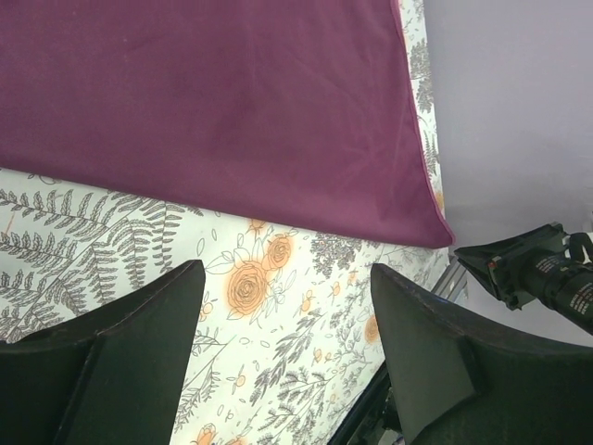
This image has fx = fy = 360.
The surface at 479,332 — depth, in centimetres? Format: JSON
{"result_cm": 7.8}
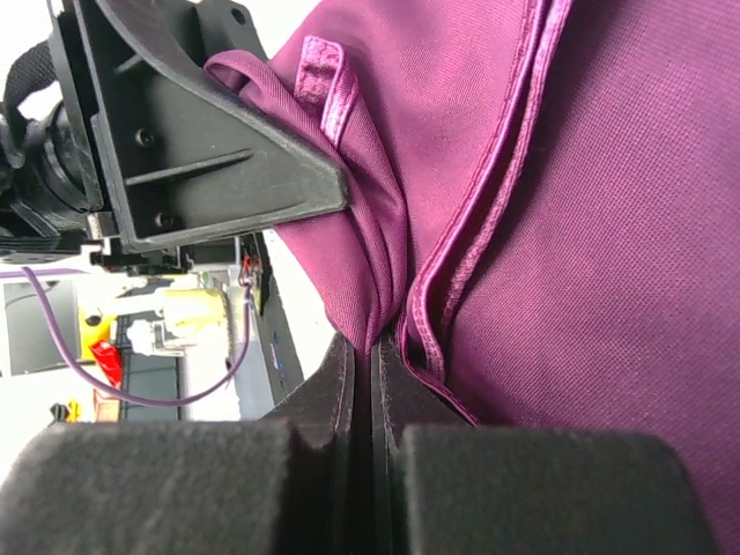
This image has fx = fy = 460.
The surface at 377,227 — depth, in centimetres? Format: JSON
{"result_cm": 13.4}
